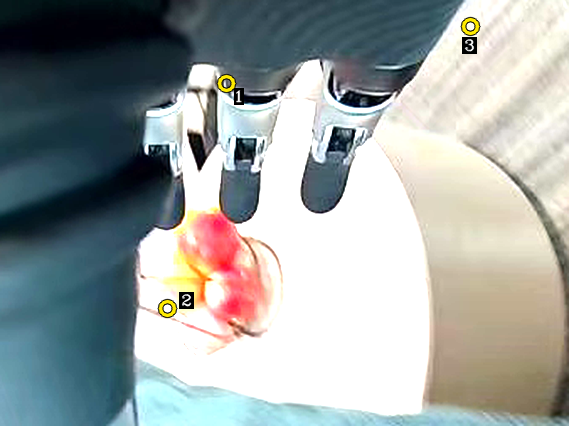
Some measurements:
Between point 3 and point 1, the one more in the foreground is point 1.
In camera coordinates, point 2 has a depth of 65.3 centimeters.
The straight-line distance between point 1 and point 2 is 55.1 centimeters.
